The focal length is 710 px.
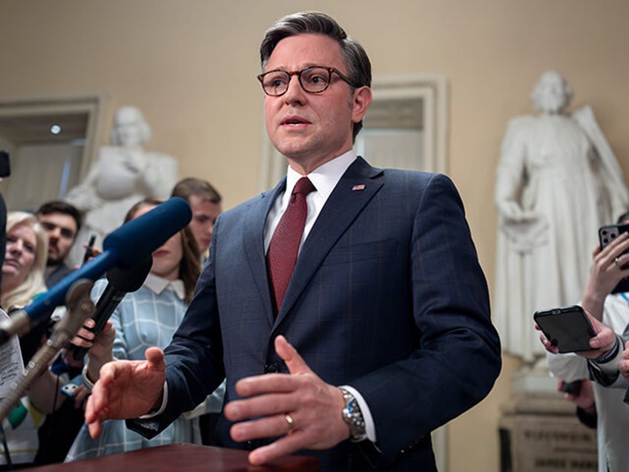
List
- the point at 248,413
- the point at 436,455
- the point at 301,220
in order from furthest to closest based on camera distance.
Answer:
1. the point at 436,455
2. the point at 301,220
3. the point at 248,413

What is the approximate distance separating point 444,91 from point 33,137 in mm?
4320

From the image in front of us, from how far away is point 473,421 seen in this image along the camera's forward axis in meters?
5.62

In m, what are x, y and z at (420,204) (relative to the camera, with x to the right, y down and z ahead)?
(0.22, -0.07, 1.47)

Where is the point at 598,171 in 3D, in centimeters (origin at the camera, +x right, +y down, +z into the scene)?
(228, -52, 574)

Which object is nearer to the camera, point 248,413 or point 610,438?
point 248,413

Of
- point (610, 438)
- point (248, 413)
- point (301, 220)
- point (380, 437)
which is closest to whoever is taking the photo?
point (248, 413)

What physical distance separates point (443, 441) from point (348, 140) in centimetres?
438

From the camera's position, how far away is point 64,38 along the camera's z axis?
7395 mm

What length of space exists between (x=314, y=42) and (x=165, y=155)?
16.8 ft

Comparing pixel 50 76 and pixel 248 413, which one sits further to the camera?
pixel 50 76

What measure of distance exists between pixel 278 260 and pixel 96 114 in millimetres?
6031

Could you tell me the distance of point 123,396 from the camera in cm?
122

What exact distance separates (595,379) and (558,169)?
3.62 m

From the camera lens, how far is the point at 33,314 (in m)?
0.86

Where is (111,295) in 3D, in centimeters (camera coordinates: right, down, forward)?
(-33, 10, 118)

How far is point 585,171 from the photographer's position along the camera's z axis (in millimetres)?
5578

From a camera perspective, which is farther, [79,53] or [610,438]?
[79,53]

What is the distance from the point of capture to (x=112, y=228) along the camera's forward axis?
6.00m

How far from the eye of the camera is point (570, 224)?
5500 millimetres

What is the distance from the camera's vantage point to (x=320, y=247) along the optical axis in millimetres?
1438

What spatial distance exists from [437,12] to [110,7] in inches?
132

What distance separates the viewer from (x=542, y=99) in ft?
19.1
